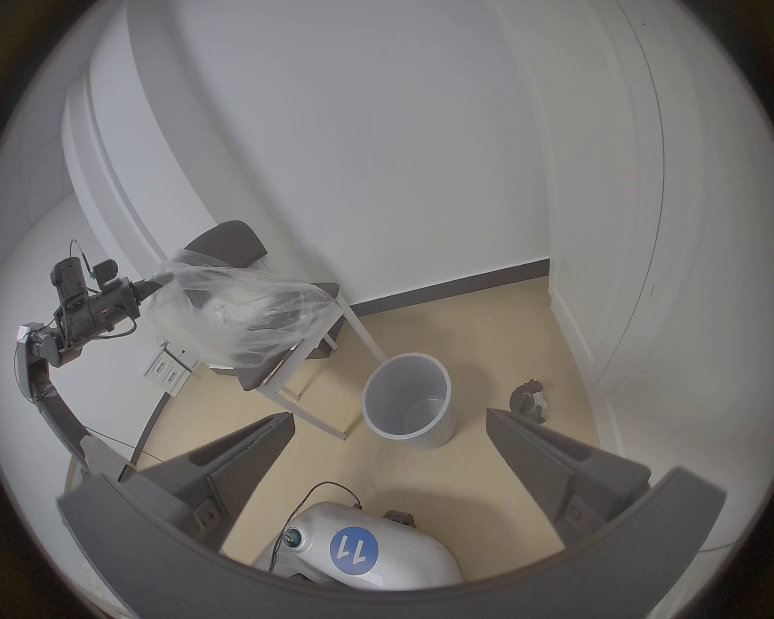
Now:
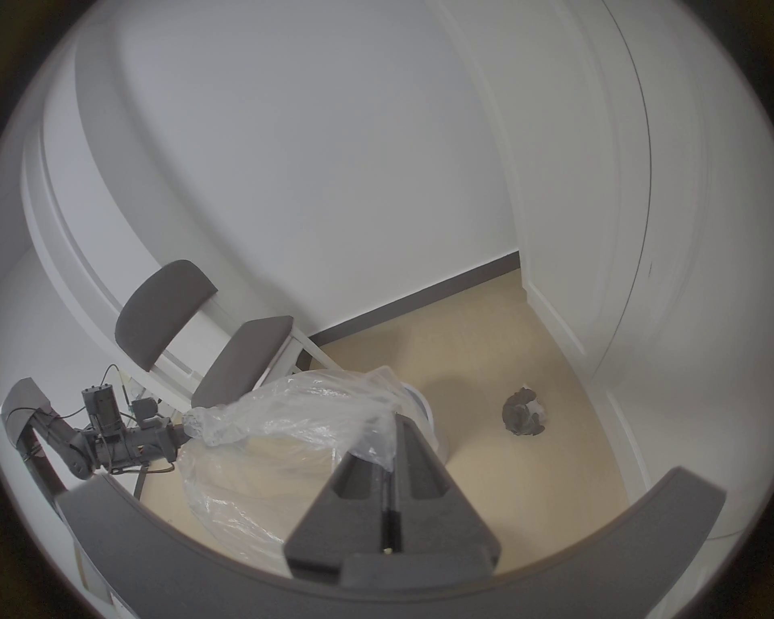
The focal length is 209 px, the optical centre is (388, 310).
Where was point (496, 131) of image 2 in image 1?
[544, 147]
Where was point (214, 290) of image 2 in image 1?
[264, 252]
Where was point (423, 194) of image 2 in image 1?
[469, 191]
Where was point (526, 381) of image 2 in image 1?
[536, 375]
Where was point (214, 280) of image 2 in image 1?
[265, 243]
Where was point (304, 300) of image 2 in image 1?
[344, 273]
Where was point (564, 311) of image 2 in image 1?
[581, 319]
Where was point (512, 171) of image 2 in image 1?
[553, 185]
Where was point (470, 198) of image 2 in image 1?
[512, 201]
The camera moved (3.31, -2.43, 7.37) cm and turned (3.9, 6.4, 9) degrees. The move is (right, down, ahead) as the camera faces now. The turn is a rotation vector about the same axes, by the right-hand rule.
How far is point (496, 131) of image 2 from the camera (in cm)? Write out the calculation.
Match in image 1: (544, 147)
Lens distortion: too large to triangulate
Estimated depth ≈ 35.3 cm
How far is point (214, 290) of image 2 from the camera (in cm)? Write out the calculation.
Match in image 1: (264, 252)
Lens distortion: too large to triangulate
Estimated depth ≈ 62.6 cm
